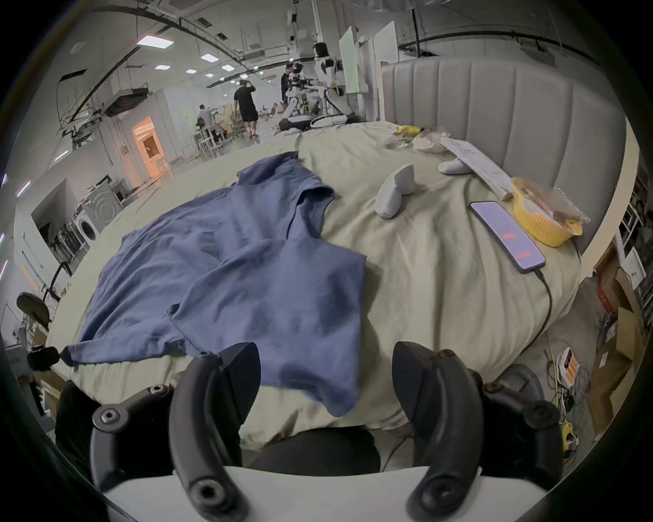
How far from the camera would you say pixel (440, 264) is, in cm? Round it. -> roughly 20 cm
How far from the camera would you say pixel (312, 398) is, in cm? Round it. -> roughly 13 cm
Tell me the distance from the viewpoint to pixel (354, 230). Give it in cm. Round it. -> roughly 27 cm
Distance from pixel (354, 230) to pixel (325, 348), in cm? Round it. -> roughly 17 cm
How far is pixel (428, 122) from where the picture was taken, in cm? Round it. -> roughly 55 cm
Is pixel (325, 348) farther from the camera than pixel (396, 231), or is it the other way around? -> pixel (396, 231)
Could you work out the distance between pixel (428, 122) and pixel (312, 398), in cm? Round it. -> roughly 87 cm
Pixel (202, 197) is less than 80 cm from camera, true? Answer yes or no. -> yes
